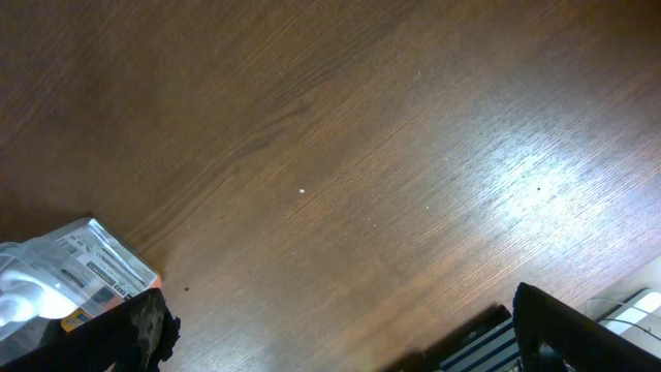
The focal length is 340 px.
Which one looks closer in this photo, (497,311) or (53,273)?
(53,273)

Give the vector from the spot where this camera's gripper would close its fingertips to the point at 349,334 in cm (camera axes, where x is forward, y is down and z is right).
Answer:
(31.1, 14.7, 2.7)

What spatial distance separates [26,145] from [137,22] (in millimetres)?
176

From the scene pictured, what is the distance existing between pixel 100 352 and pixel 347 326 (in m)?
0.370

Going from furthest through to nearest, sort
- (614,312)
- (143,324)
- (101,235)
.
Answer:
(614,312), (101,235), (143,324)

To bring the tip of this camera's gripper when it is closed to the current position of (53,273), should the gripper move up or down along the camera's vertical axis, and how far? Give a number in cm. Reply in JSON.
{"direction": "down", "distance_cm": 4.0}

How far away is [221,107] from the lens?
32.9 cm

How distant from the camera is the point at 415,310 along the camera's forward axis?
0.396 meters

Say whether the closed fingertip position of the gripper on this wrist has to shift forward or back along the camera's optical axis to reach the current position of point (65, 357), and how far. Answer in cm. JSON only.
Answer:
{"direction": "back", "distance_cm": 3.5}

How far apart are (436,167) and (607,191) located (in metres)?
0.188

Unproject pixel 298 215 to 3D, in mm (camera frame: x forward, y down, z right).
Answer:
(362, 33, -31)

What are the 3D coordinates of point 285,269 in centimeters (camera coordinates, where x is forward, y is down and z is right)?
(38.0, 9.6, -4.8)

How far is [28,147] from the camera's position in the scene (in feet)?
1.118

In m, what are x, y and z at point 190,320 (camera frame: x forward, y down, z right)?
(0.401, 0.164, -0.165)

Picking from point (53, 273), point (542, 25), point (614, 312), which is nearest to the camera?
point (53, 273)

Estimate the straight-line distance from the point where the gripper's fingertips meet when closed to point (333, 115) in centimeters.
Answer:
25.8

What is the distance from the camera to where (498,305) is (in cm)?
39.5

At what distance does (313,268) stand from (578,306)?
1.046ft

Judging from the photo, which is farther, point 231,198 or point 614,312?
point 614,312

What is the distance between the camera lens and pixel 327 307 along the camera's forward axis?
0.395m

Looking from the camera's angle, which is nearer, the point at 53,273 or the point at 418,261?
the point at 53,273

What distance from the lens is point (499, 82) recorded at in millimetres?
322

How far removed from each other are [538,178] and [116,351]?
0.388 meters

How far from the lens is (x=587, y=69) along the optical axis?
1.046 feet

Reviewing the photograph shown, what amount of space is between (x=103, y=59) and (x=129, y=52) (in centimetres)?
2.7

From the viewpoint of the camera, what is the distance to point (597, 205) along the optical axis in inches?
14.10

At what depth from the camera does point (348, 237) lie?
0.369 m
